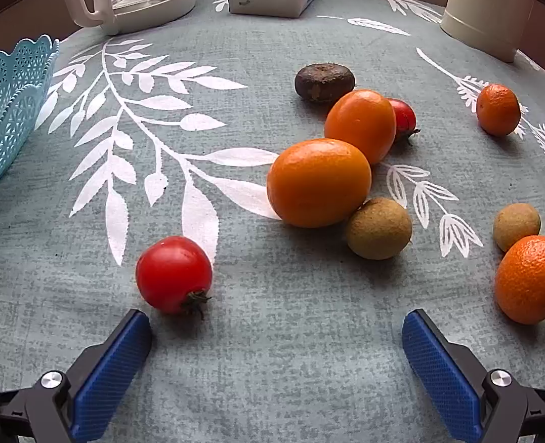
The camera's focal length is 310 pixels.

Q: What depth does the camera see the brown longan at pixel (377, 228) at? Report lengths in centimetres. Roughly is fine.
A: Roughly 12 centimeters from the viewpoint.
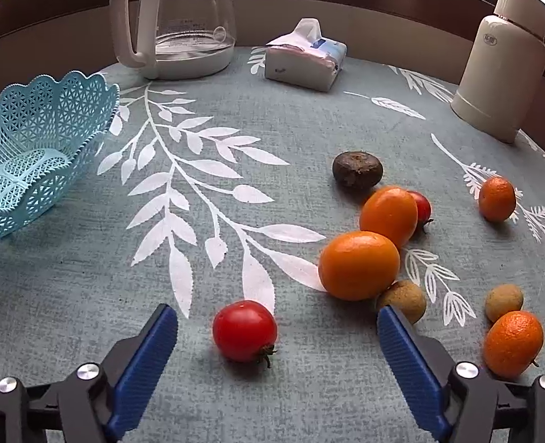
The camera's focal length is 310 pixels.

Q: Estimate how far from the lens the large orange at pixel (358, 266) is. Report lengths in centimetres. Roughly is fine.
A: Approximately 15 centimeters.
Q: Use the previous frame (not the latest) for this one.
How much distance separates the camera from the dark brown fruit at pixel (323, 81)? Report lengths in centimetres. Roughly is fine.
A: Close to 18 centimeters.
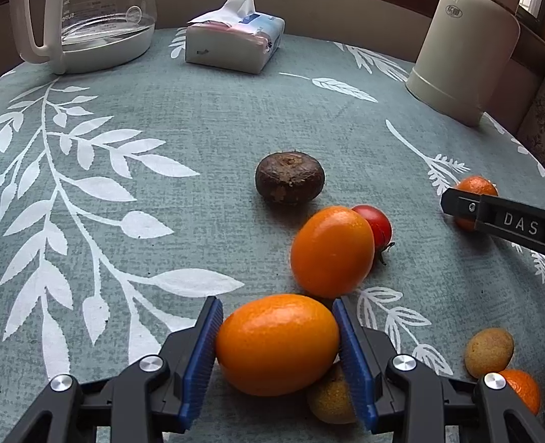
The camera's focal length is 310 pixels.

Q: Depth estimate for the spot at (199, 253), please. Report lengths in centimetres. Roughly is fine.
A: Roughly 15 centimeters.
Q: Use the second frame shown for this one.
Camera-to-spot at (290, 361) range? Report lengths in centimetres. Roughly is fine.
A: It's about 14 centimeters away.
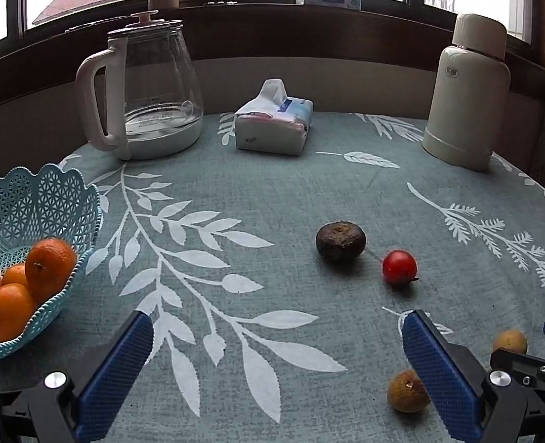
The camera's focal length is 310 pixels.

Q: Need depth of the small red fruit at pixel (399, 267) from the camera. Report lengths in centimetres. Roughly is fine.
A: It's roughly 21 centimeters from the lens.
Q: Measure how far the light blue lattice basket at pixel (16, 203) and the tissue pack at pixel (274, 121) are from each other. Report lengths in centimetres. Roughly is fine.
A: About 32 centimeters apart.
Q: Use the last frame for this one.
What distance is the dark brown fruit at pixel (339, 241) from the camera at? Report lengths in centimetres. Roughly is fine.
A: That's 23 centimeters.
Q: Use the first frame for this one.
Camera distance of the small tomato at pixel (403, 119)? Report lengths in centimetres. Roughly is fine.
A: Somewhere near 16 centimeters.
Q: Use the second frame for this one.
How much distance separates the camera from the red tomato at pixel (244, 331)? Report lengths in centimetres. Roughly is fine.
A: Roughly 13 centimeters from the viewpoint.
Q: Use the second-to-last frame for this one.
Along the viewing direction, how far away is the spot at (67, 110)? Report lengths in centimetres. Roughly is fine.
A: Somewhere near 22 centimeters.
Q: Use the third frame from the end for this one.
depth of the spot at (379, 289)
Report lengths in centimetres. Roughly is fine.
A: Around 15 centimeters.
